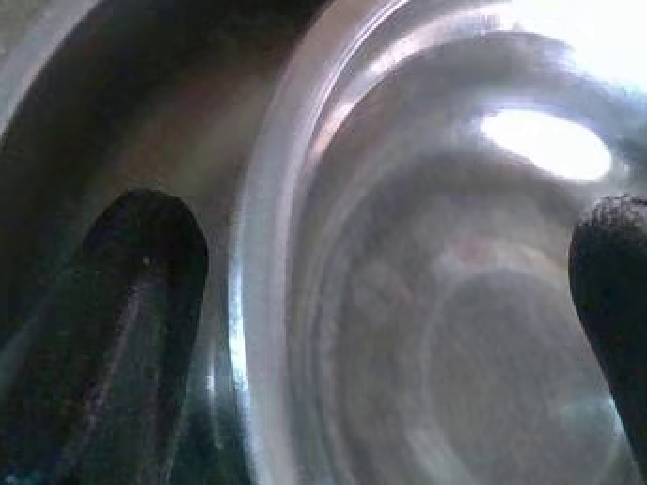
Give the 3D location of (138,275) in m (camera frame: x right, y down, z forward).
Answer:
(-0.018, 0.003, 0.077)

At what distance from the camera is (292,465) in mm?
86

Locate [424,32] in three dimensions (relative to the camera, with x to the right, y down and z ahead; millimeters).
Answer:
(17, -36, 127)

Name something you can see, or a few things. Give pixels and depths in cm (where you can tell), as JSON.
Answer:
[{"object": "small bowl", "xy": [567, 318]}, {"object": "shallow steel dish", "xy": [61, 203], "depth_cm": 10.4}]

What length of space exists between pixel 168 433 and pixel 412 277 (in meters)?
0.073

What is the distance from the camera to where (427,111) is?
0.144m

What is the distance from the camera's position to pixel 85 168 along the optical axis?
108mm

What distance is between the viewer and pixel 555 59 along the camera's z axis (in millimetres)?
146

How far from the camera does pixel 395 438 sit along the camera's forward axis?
13.6cm

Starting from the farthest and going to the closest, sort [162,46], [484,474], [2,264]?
[484,474]
[162,46]
[2,264]

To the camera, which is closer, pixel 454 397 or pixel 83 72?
pixel 83 72

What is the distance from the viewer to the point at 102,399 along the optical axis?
63mm

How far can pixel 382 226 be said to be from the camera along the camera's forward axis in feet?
0.477

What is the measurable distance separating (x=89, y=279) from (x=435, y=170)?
8.9 cm

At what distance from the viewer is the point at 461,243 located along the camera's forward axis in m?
0.154

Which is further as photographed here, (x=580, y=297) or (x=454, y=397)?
(x=454, y=397)

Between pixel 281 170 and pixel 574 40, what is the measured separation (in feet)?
0.253
